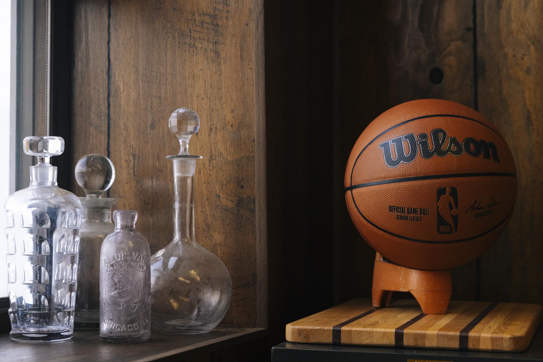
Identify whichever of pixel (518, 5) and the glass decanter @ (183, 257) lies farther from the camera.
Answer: pixel (518, 5)
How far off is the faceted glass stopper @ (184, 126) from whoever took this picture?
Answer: approx. 1.32m
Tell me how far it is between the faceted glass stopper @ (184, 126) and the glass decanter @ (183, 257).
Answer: approx. 0.19m
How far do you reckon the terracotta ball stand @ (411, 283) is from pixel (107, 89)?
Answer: approx. 0.59m
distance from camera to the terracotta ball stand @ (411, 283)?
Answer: approx. 1.31m
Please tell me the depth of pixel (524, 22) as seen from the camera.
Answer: approx. 1.57m
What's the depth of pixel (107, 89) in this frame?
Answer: approx. 1.48m
